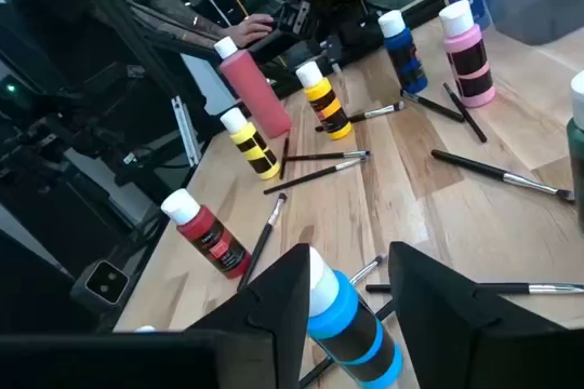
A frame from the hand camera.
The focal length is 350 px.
Query: Measuring horizontal pixel position from the image's left edge, is the red bottle located at (202, 230) farther from that edge than the blue paint bottle located at (399, 44)?
Result: No.
Query: If y counts upward from the bottom of the image, does min(y of the red bottle located at (202, 230), y of the blue paint bottle located at (399, 44)) equal the y of the red bottle located at (202, 230)?
Result: Yes.
Query: If a divider is placed between the yellow bottle located at (320, 95) and the red bottle located at (202, 230), on which side of it in the image does the red bottle located at (202, 230) end up, left or right?
Result: Left.
Query: The blue paint bottle located at (399, 44) lands on which side, left or right, if the image is flipped side-to-side?
Result: Left.
